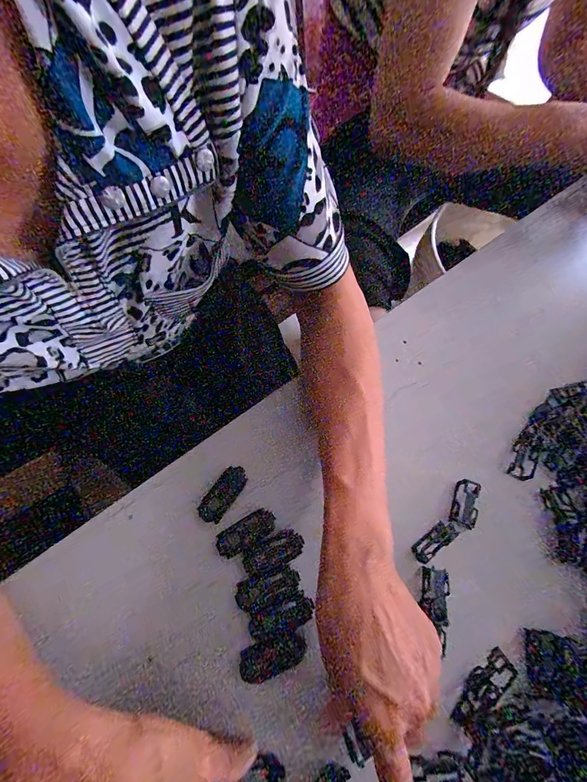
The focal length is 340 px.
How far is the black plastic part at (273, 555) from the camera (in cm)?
28.1
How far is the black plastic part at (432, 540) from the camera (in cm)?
29.6
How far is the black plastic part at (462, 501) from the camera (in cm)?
30.2
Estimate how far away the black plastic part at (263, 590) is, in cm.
27.6
